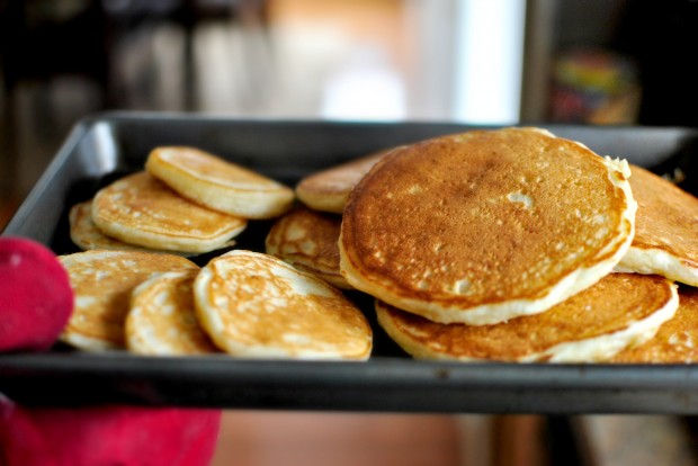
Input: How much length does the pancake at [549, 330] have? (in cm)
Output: ~12 centimetres
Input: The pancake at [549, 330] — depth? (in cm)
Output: ~52 centimetres
